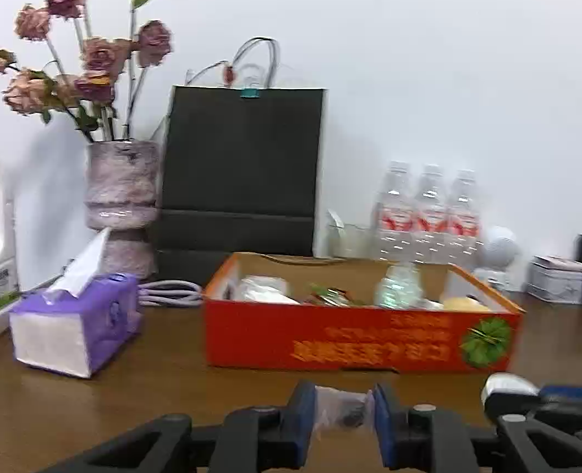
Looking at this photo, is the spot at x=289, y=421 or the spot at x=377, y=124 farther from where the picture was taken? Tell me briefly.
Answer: The spot at x=377, y=124, by depth.
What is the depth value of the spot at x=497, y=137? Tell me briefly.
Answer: 27.8 inches.
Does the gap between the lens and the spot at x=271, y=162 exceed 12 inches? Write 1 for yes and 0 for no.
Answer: 1
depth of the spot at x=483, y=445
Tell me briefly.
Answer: 3.1 inches, roughly.
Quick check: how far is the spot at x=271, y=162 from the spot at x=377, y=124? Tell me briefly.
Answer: My estimate is 8.7 inches.
